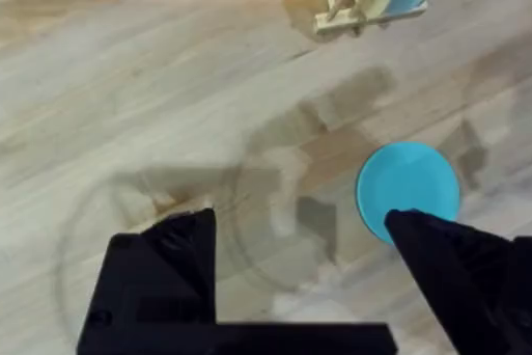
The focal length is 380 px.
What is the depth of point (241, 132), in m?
0.403
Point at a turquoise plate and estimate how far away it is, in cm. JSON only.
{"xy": [408, 189], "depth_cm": 41.1}
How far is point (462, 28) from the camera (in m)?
0.431
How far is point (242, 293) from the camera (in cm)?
39.3
